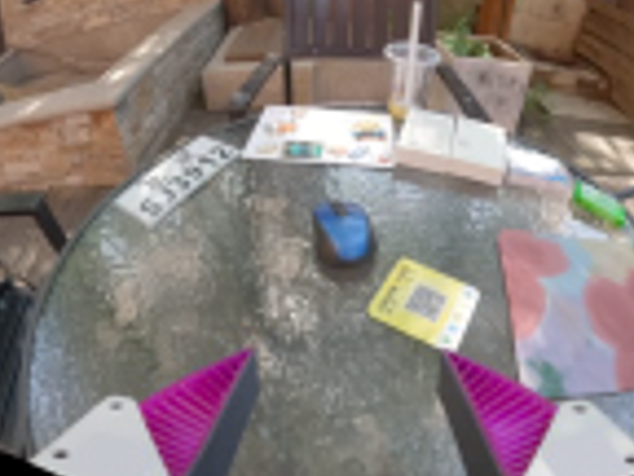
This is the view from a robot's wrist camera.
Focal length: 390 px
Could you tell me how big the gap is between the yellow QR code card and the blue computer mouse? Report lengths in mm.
24
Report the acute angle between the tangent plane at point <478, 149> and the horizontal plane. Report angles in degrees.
1
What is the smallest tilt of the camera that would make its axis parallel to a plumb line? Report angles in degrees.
44
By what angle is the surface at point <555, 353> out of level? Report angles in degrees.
1
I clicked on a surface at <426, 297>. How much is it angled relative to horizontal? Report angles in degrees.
3
